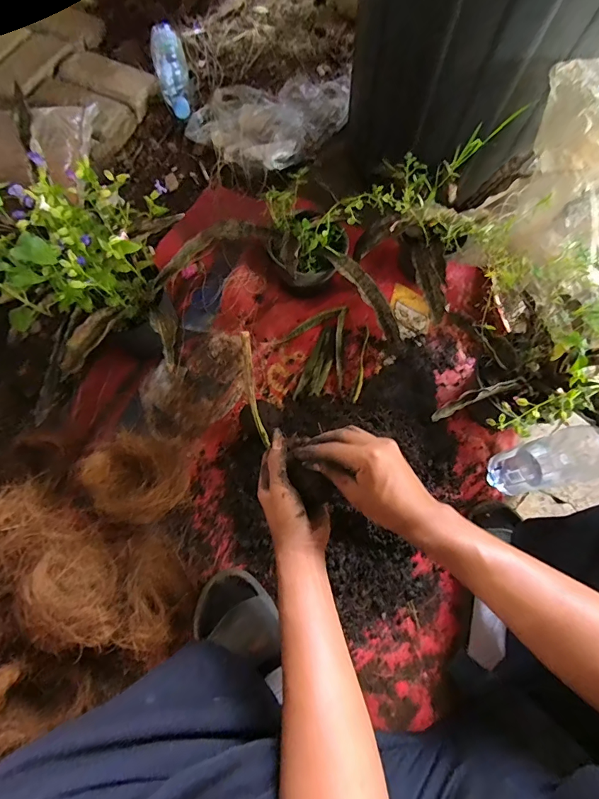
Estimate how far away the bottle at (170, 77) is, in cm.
87.3
